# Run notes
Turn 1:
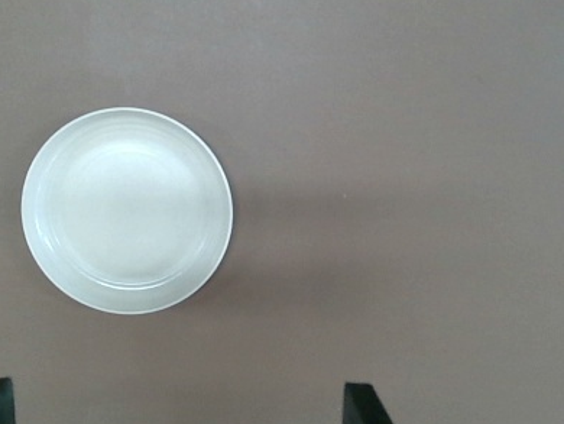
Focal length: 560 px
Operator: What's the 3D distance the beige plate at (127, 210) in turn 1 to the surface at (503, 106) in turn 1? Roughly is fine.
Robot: About 38 centimeters apart.
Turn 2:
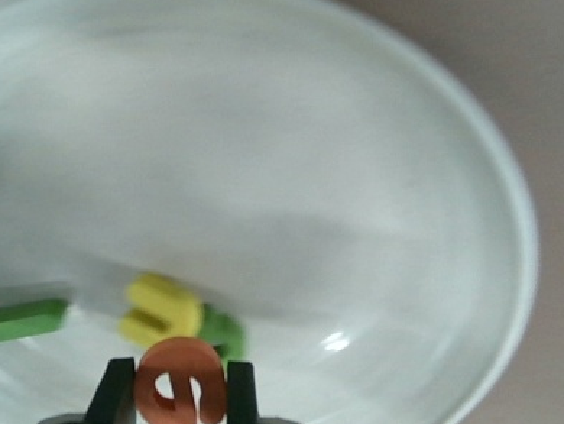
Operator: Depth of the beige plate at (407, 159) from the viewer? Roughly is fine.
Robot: Approximately 16 centimeters.
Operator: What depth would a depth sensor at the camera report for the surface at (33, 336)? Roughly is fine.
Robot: Roughly 19 centimeters from the viewpoint.
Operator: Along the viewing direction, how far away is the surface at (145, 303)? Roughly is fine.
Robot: I'd estimate 17 centimeters.
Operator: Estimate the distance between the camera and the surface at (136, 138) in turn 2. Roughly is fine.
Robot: The surface at (136, 138) in turn 2 sits about 16 centimeters away.
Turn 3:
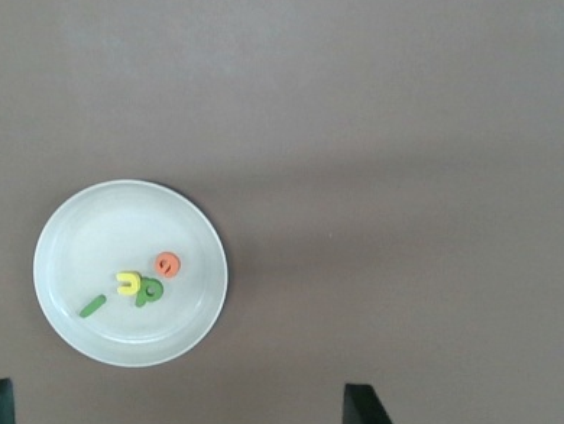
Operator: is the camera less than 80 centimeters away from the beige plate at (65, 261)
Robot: yes
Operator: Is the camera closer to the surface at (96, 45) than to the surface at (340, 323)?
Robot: yes
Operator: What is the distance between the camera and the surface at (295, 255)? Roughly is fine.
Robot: It's about 60 centimeters away.
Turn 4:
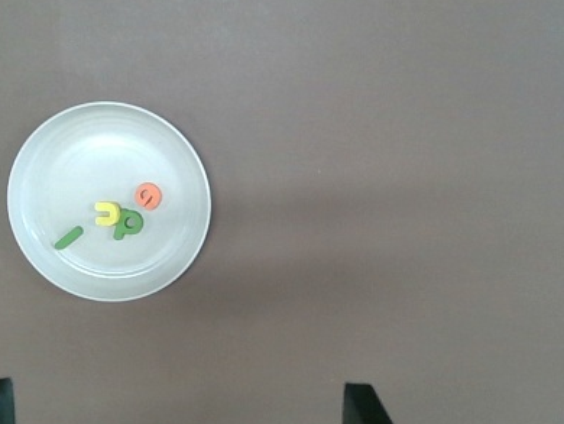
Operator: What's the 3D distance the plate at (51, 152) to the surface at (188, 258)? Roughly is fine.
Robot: Somewhere around 17 centimeters.
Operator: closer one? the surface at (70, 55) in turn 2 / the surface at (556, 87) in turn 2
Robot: The surface at (70, 55) in turn 2 is closer to the camera.
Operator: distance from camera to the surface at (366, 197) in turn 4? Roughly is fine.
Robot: Roughly 58 centimeters from the viewpoint.
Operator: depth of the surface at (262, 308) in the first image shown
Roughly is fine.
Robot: Approximately 57 centimeters.
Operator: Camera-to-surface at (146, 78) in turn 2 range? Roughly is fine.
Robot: Close to 15 centimeters.
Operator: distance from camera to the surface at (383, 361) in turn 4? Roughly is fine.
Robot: Somewhere near 62 centimeters.
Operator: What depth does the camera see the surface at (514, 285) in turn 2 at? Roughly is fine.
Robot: 17 centimeters or so.
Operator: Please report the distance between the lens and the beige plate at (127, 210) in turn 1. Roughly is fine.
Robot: About 53 centimeters.
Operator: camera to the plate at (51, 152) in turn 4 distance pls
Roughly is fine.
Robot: I'd estimate 53 centimeters.
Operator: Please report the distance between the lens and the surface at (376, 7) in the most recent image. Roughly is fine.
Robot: The camera is 55 centimeters from the surface at (376, 7) in the most recent image.
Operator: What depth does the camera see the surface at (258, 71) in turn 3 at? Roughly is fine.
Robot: Roughly 55 centimeters.
